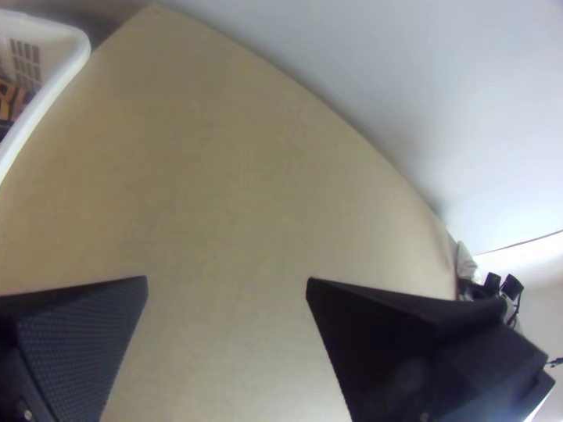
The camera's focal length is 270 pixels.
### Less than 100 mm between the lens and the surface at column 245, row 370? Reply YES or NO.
NO

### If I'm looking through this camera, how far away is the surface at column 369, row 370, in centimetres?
6.7

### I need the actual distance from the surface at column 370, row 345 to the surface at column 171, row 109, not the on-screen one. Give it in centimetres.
31.3

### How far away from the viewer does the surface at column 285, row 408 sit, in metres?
0.279

